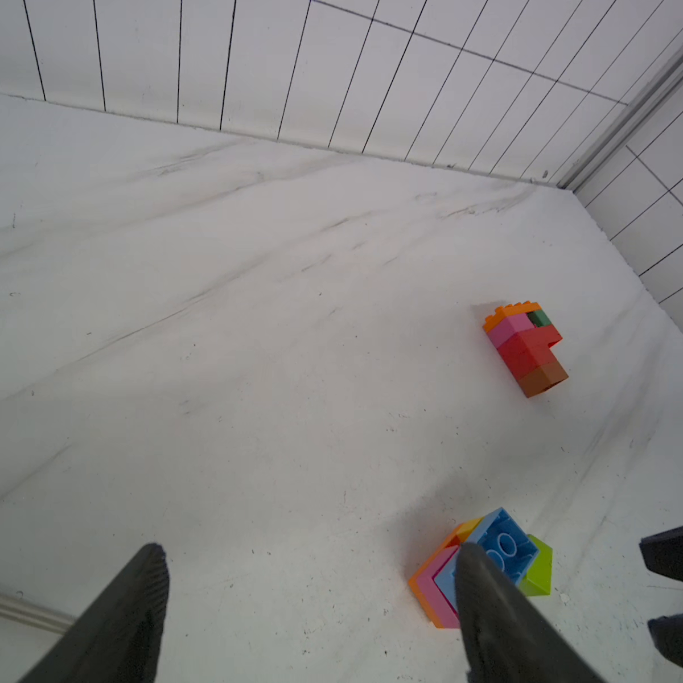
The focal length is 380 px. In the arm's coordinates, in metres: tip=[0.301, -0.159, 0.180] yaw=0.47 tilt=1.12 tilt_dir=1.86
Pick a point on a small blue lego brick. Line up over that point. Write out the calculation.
Small blue lego brick: pixel (497, 534)
Going straight down, the gripper lands at: (213, 601)
Error right in the image ≈ 0.169 m
Error up in the image ≈ 0.034 m
Image right, in the arm's axes = (cos(yaw), sin(yaw)) = (cos(0.47), sin(0.47)) = (0.892, 0.453)
Image up, in the arm's axes = (-sin(yaw), cos(yaw)) = (-0.453, 0.892)
Move = error right * image right + error up * image up = 0.169 * (0.892, 0.453) + 0.034 * (-0.453, 0.892) = (0.135, 0.107) m
Goal = tip + move = (0.301, -0.159) + (0.135, 0.107) = (0.436, -0.052) m
Length of the move = sqrt(0.135^2 + 0.107^2) = 0.172 m
Lined up before the move (within 0.02 m)? 0.172 >= 0.02, so no
